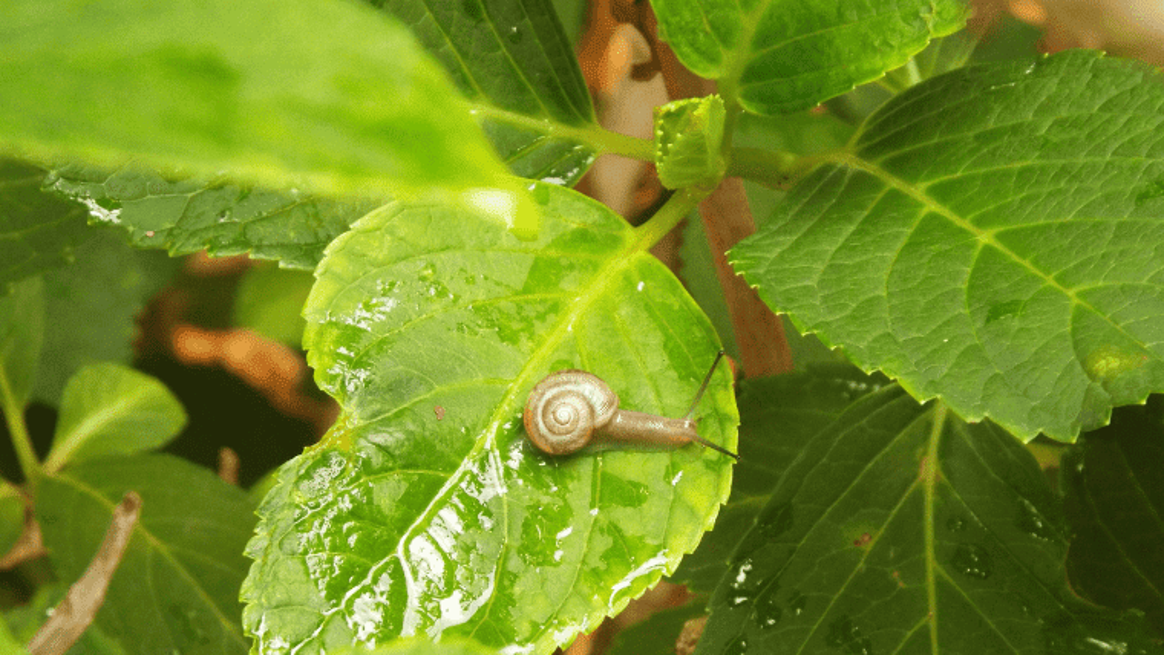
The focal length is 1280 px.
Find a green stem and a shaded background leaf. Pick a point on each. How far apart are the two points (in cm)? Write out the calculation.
Green stem: pixel (573, 132), depth: about 20.3 cm
Shaded background leaf: pixel (112, 415), depth: about 30.1 cm
Offset in the image plane: about 12.1 cm
Depth offset = 30.1 - 20.3 = 9.8 cm
Distance = sqrt(offset in the image plane^2 + depth offset^2) = sqrt(12.1^2 + 9.8^2) = 15.6 cm
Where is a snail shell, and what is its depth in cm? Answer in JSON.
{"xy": [568, 410], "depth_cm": 18.1}
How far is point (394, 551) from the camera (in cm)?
16.8
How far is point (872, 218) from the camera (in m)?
0.183
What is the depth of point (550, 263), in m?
0.182
